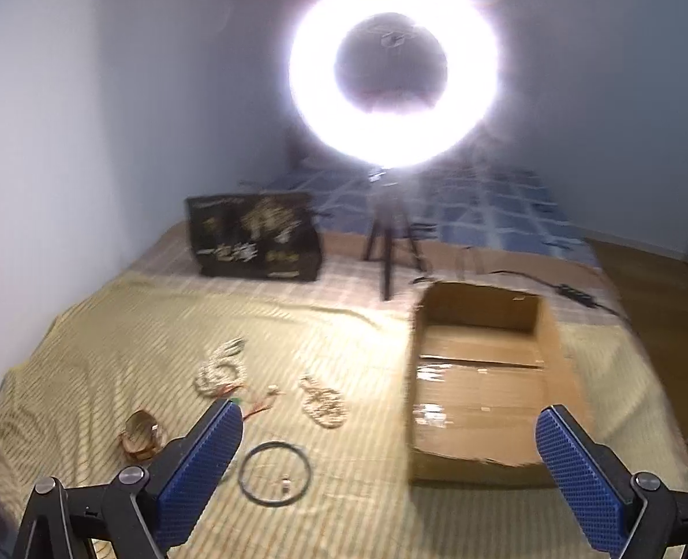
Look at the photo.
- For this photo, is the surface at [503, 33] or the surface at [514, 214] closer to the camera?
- the surface at [514, 214]
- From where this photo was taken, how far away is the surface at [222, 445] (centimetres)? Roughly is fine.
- 9 cm
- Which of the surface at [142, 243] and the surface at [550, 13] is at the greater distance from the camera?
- the surface at [550, 13]
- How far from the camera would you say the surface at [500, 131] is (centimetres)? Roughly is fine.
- 108 cm
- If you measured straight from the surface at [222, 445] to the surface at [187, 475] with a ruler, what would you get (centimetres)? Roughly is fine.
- 2 cm
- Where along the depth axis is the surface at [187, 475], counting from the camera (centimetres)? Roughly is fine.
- 7 cm
